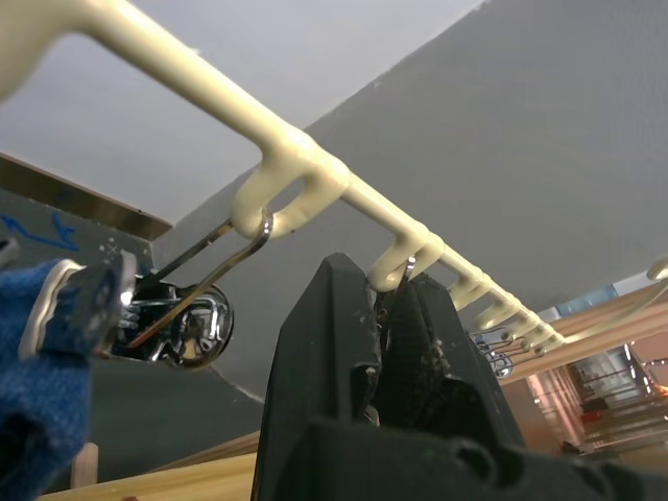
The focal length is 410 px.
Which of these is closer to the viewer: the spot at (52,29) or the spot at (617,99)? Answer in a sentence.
That would be the spot at (52,29).

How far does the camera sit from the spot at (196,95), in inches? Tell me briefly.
Approximately 2.5 inches.

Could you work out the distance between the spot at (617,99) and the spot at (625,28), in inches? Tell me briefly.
Roughly 4.0 inches in a straight line.

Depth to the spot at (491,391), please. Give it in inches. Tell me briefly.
2.5 inches from the camera.

